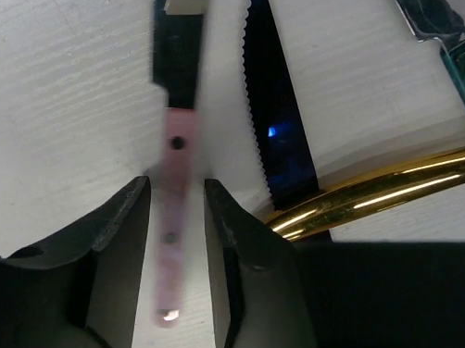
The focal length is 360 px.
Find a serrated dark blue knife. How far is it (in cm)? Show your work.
Position in the image: (277, 120)
Edges: (248, 101), (293, 89)
Size in pixels = √((293 − 248)² + (101 − 89)²) = 47 px
Real size ≈ 1.6 cm
Depth = focal length × real size / size in pixels = 360 × 1.6 / 47 = 12.3 cm
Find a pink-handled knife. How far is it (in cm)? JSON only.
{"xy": [178, 139], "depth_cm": 13.8}
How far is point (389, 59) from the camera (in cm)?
12.2
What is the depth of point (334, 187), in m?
0.140
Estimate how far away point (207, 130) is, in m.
0.135
